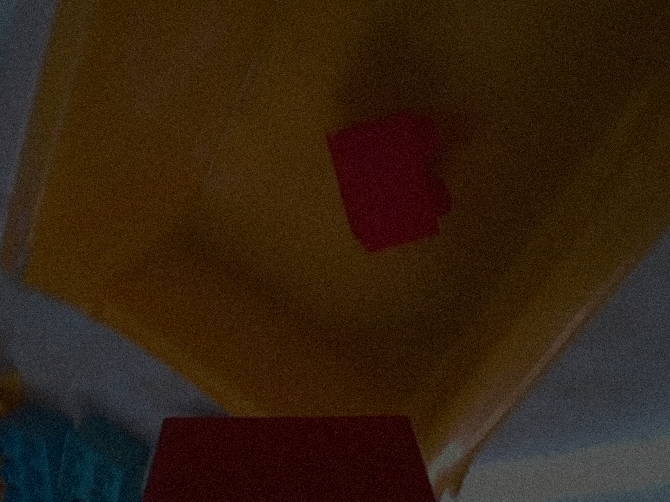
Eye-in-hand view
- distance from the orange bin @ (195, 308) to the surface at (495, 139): 10.8 centimeters
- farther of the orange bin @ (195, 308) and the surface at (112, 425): The surface at (112, 425)
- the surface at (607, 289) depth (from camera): 12.2 centimeters
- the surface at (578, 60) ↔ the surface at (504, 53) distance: 1.8 centimeters
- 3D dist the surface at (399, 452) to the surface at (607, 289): 5.8 centimeters
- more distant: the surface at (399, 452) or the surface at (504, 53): The surface at (504, 53)
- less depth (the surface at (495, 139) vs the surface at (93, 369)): The surface at (495, 139)
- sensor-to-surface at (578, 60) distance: 17.7 centimeters
